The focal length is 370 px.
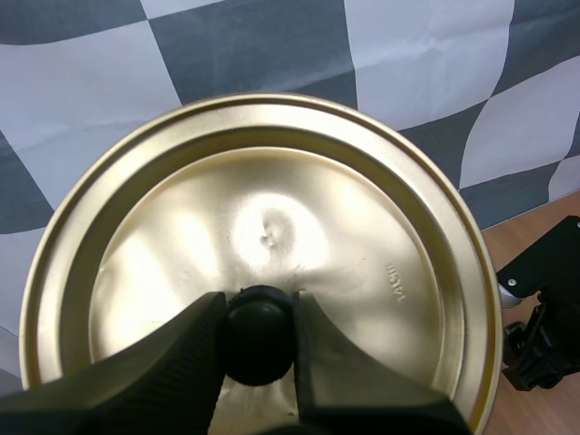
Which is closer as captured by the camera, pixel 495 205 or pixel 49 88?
pixel 49 88

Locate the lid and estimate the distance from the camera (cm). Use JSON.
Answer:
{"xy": [264, 234], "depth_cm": 14.2}

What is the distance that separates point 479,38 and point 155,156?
34.4 cm

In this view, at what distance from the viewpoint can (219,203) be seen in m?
0.141

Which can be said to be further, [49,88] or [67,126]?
[67,126]

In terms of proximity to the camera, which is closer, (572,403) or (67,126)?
(67,126)

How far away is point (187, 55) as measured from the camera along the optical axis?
0.296 meters

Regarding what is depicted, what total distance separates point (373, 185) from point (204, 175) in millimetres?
66

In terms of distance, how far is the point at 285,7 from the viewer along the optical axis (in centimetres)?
29.5

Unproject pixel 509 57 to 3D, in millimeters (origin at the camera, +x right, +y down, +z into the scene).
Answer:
(224, -163, 360)

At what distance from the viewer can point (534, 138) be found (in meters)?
0.475

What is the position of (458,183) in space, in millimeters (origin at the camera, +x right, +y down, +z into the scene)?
(238, -48, 507)

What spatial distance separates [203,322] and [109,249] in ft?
0.204

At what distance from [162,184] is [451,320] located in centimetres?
12.1

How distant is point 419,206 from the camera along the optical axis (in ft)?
0.439

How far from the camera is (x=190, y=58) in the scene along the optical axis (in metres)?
0.298

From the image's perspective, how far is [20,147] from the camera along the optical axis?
31.8 centimetres

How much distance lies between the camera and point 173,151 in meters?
0.136
